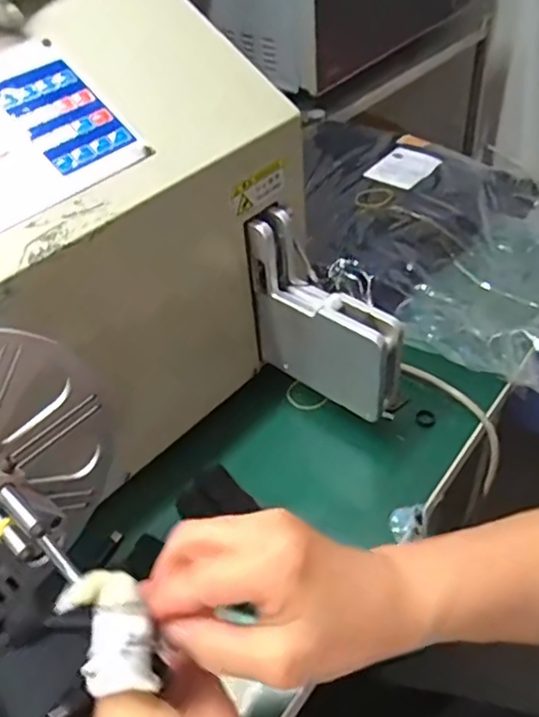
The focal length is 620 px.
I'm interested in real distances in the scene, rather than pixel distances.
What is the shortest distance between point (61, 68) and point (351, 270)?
1.041 ft

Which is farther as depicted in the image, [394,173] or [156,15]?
[394,173]

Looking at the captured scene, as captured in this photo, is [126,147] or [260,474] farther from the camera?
[260,474]

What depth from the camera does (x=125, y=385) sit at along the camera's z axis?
634 millimetres

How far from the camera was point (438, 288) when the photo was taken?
64.1 centimetres

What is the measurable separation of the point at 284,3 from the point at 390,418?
58.6 cm

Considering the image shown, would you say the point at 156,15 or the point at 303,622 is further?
the point at 156,15

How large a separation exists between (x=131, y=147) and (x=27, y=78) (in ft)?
0.27

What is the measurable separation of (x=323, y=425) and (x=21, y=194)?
31.2 centimetres

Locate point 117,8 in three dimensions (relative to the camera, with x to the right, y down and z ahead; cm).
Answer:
(-12.7, -29.3, 50.4)

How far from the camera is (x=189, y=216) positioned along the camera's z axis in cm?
54.5

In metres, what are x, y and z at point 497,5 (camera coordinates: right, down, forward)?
(0.383, -0.594, 1.035)

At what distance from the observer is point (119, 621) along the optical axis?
0.875 feet

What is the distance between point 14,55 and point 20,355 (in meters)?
0.21

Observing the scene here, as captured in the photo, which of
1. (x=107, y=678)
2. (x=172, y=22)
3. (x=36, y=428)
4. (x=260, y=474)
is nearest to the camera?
(x=107, y=678)

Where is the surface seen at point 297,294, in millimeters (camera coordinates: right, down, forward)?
(22, -51, 495)

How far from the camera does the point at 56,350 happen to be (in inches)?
13.51

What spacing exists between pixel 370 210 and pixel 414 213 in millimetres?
47

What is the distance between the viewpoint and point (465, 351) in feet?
1.89

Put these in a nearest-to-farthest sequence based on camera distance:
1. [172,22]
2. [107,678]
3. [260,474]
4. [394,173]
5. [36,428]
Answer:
1. [107,678]
2. [36,428]
3. [172,22]
4. [260,474]
5. [394,173]

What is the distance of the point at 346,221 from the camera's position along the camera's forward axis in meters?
0.66

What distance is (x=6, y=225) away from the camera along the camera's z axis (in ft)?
1.13

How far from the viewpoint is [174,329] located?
61.1cm
